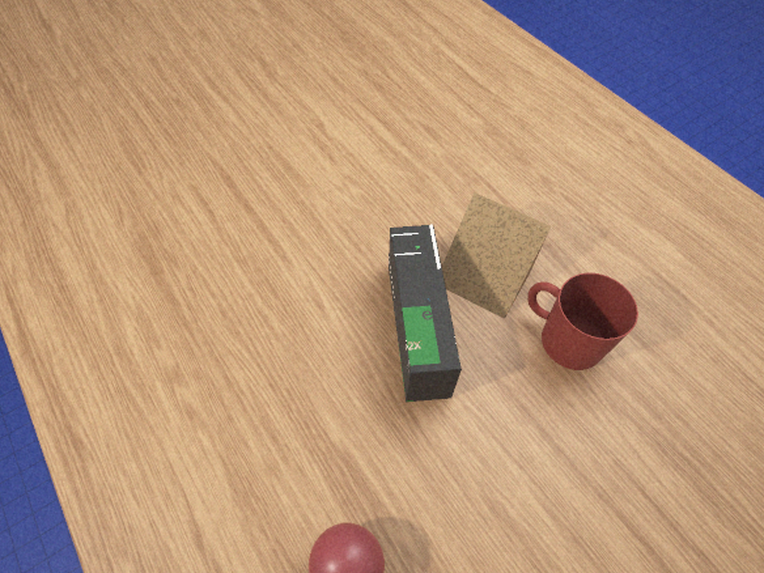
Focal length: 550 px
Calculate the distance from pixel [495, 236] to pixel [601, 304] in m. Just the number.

0.139

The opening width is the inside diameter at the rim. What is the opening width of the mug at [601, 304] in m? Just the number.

0.076

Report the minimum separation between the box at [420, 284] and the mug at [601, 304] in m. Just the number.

0.098

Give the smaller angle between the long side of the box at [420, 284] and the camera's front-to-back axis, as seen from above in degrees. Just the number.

7

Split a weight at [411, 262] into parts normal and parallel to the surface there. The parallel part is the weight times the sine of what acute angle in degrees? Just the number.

0

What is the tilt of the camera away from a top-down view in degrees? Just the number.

32

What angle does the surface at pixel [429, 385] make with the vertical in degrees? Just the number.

0

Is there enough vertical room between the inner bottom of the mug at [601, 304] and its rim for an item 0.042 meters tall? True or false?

True.

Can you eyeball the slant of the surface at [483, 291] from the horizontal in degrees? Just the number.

50

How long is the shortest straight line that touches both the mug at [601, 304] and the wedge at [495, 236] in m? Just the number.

0.014

